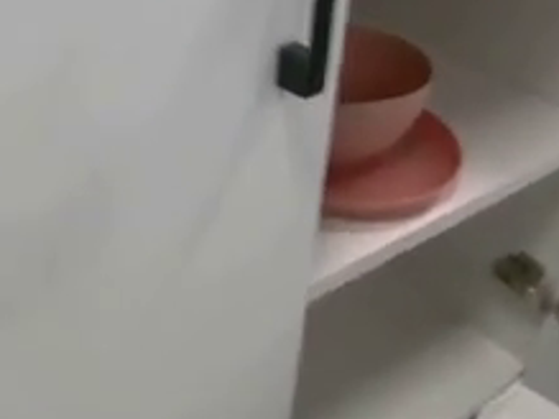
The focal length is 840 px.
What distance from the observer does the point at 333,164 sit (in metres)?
0.601

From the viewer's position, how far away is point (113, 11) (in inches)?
11.44

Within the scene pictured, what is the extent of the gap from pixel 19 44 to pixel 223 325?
21.1cm

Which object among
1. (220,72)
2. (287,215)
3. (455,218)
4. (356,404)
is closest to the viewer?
(220,72)

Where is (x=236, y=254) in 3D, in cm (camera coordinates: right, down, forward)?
(-2.2, 2.2, 41.4)

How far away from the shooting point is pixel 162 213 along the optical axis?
1.176ft

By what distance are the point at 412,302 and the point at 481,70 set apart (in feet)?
0.884

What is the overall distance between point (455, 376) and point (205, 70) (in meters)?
0.604

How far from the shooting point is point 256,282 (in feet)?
1.446

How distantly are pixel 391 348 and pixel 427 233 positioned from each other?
302 mm

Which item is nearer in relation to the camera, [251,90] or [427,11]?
[251,90]

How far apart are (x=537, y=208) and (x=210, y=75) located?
53.2 centimetres

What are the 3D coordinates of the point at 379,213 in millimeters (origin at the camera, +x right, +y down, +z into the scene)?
(67, 3, 580)

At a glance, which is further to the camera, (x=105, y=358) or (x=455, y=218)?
(x=455, y=218)

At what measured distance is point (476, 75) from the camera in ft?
2.551

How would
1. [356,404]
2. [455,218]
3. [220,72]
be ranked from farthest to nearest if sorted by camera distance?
[356,404] → [455,218] → [220,72]

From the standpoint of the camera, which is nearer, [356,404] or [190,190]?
[190,190]

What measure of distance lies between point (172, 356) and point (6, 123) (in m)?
0.176

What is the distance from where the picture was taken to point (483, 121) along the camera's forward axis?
0.712 metres

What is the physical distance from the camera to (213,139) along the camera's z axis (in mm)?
362

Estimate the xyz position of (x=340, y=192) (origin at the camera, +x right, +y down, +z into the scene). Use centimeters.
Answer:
(4.1, -1.1, 58.1)

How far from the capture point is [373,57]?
2.170 ft

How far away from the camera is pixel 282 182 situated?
41.6 centimetres
